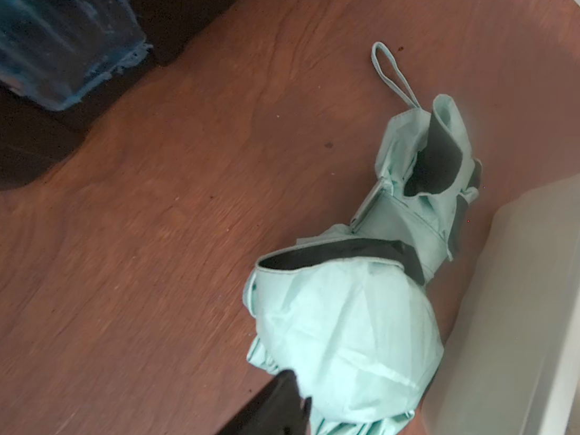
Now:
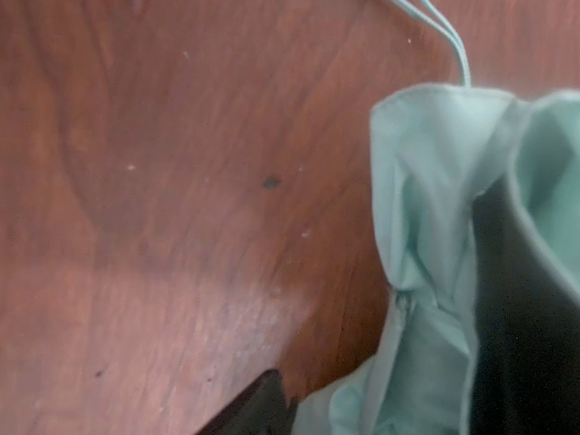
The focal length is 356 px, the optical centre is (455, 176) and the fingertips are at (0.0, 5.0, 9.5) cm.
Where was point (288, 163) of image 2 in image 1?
[338, 141]
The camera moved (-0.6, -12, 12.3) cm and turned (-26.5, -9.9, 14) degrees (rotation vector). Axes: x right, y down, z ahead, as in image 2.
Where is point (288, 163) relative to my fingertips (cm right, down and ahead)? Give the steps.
In image 1: (338, 141)
Lens distortion: small
Corrected for the turn = (338, 141) rotated by (26.5, 9.9, -14) degrees = (364, -12)
Disparity in y = -12 - 163 = -175 px
Pixels from centre = -12 - 176 = -188 px
Depth = (focal length × move down - pixels from centre × move ahead) / disparity = (356 × (-12) - (-188) × 12.3) / (-175) = (-4272 - (-2312.4)) / (-175) = -1959.6 / (-175) = 11.2 cm
Right of the camera = (x - centre x) × depth / focal length = (288 - 455) × 11.2 / 356 = -5.3 cm
Down from the camera = (y - centre y) × depth / focal length = (163 - 176) × 11.2 / 356 = -0.4 cm
From the fingertips = (right, down, depth) - fingertips = (-5.3, -0.4, 11.2) - (0.0, 5.0, 9.5) = (-5.3, -5.4, 1.7) cm
Between the fingers? no
